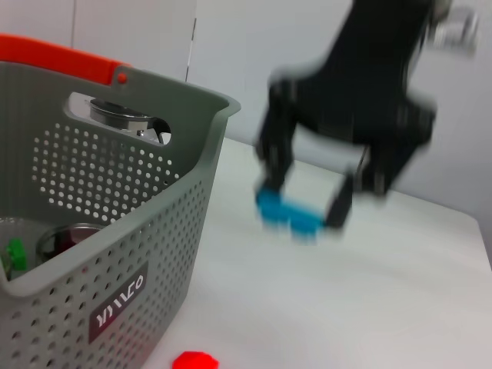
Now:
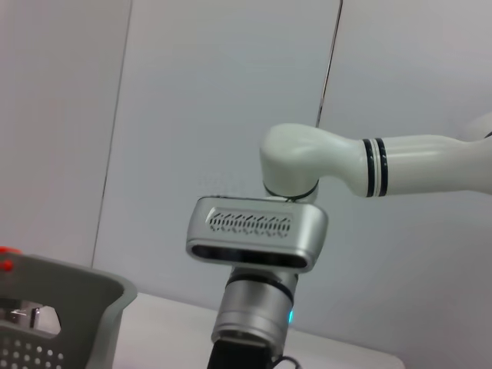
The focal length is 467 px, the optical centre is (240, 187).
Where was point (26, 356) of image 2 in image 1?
[140, 160]
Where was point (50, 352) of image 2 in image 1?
[160, 158]
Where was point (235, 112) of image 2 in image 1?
out of view
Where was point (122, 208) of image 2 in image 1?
[210, 53]
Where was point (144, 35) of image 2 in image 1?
out of view
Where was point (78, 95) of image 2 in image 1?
out of view
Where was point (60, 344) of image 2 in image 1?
[169, 152]
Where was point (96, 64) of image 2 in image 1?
out of view
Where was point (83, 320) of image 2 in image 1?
[189, 132]
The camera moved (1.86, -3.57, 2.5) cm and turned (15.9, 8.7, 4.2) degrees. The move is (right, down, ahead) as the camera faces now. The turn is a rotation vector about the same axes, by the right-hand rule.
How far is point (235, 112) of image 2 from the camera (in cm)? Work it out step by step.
Same point in image 1: out of view, so can't triangulate
Estimated depth ≈ 87.1 cm
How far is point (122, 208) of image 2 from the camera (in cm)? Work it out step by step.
Same point in image 1: (210, 53)
Lens distortion: small
Corrected for the turn = (210, 53) rotated by (-15.9, -8.7, -4.2) degrees = (135, 190)
Shift in y = 190 − 208 = -18 px
Pixels from centre = 190 − 187 = 3 px
Depth = (focal length × move down − pixels from centre × move ahead) / shift = (467 × (-3.57) − 3 × 2.5) / (-18) = (-1667.19 − 7.5) / (-18) = -1674.69 / (-18) = 93.0 cm
